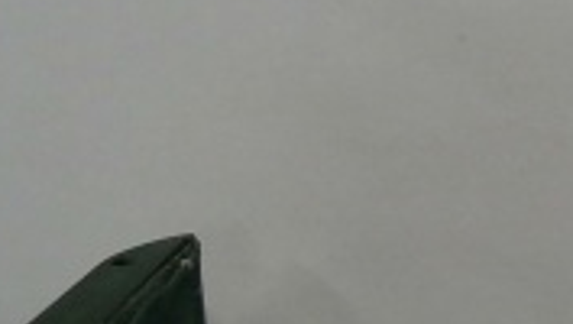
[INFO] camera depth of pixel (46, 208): 5 in.
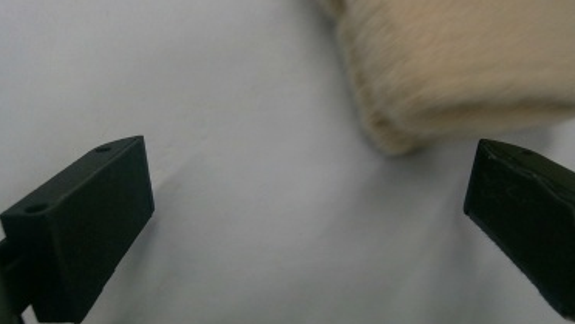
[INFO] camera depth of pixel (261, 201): 4 in.
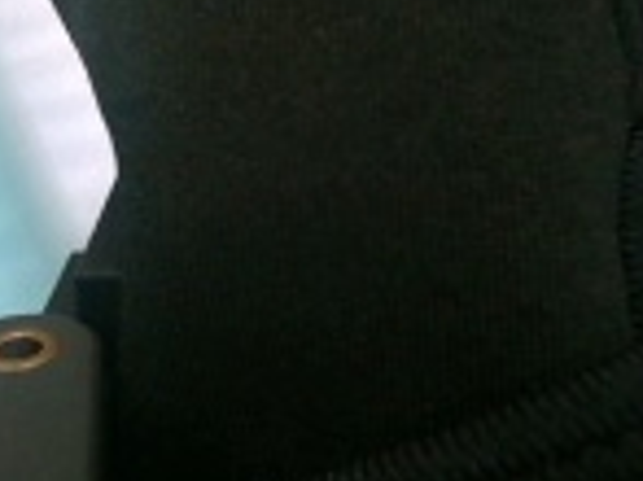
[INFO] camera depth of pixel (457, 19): 3 in.
